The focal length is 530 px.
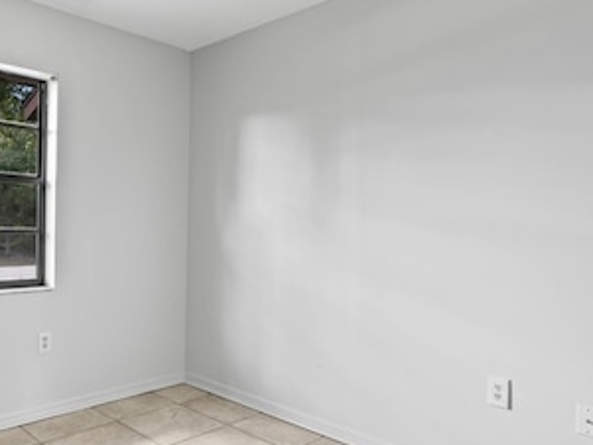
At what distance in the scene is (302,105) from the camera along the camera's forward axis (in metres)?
3.15

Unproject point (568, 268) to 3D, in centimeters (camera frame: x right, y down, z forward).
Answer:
(104, 18, 231)

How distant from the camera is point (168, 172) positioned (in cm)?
362

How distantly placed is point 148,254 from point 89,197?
1.95 ft

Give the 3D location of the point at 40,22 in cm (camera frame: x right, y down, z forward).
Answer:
(-150, -117, 287)

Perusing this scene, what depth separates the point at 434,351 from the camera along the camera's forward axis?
2.64m

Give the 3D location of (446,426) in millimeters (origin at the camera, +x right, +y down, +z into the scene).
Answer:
(659, 945, 2597)

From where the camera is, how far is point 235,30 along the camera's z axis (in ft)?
11.3

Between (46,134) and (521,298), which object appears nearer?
(521,298)

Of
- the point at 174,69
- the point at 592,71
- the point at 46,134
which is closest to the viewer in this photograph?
the point at 592,71

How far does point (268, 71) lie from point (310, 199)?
2.89 feet

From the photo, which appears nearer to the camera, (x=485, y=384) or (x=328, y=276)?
(x=485, y=384)

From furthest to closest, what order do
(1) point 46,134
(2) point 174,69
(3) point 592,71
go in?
(2) point 174,69 > (1) point 46,134 > (3) point 592,71

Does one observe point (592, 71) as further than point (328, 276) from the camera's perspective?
No

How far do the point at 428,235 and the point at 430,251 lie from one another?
0.08 meters

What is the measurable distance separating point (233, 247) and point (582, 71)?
2.08 metres

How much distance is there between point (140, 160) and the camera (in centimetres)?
344

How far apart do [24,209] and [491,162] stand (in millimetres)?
2494

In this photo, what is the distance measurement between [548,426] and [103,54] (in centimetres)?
306

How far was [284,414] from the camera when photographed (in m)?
3.19

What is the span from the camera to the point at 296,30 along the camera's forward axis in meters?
3.20

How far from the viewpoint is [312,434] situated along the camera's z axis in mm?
3010

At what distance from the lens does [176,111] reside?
368cm
